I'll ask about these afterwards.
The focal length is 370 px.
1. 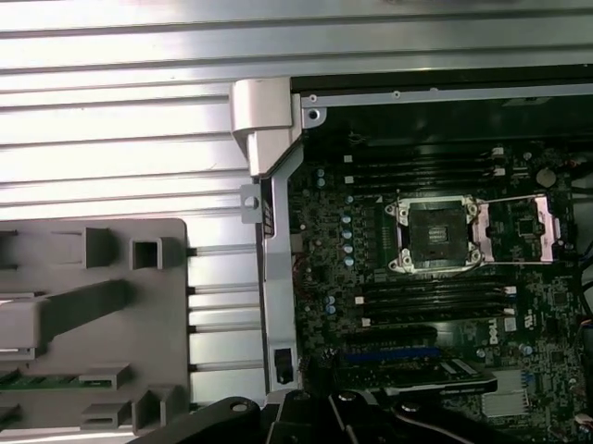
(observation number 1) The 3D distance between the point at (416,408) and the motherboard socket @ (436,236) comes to 0.283 m.
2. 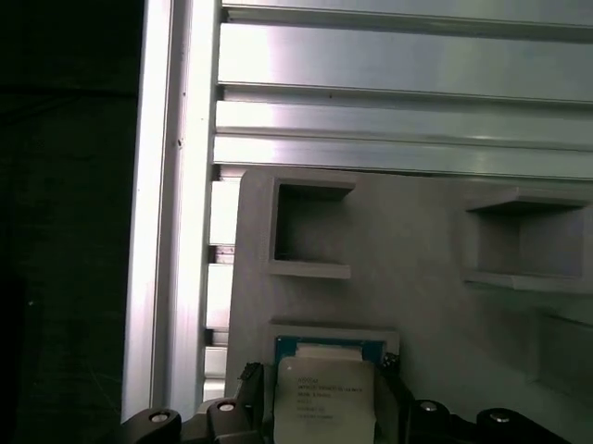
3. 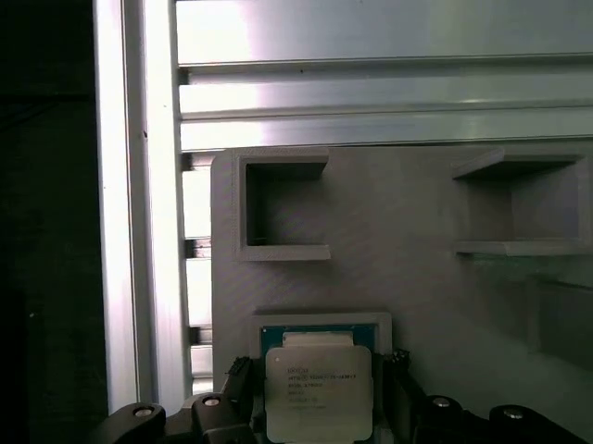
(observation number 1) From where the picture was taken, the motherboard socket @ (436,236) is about 0.363 m away.
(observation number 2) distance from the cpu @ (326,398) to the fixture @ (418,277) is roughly 0.069 m
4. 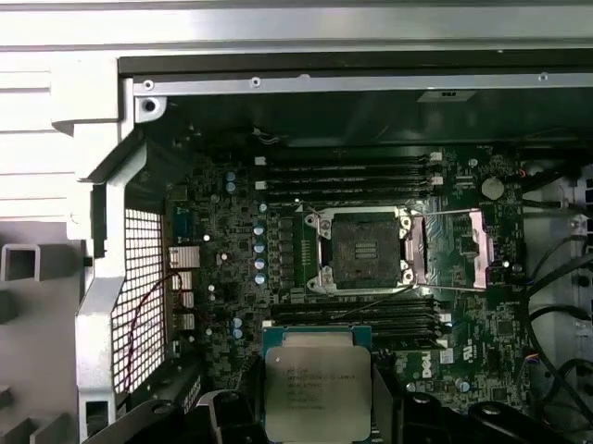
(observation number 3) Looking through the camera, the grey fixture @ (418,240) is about 0.165 m away.
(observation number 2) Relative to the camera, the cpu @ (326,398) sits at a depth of 0.148 m.
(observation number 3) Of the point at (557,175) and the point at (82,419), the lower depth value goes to the point at (557,175).
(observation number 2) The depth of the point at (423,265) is 0.174 m.
